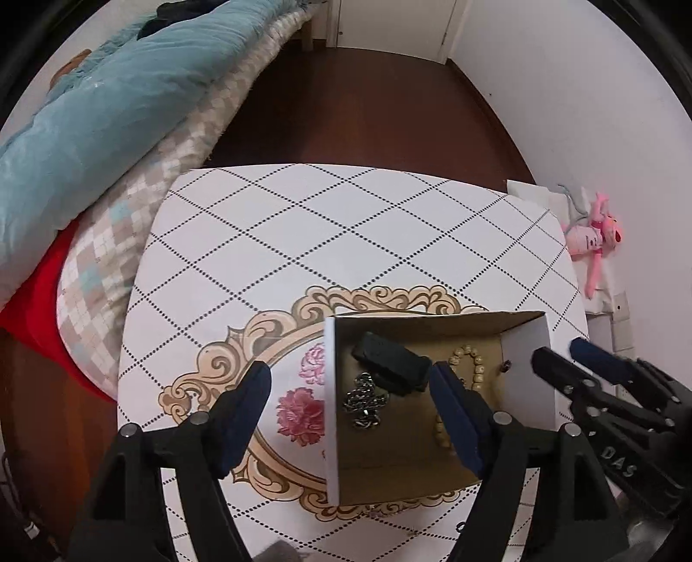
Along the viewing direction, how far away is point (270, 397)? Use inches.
~7.9 inches.
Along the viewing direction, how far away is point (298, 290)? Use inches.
~9.2 inches.
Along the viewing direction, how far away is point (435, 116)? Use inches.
~42.1 inches.
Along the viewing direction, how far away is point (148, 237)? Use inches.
~9.4 inches.
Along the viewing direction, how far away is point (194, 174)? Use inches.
~10.7 inches.
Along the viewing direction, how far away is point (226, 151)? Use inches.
~33.8 inches.
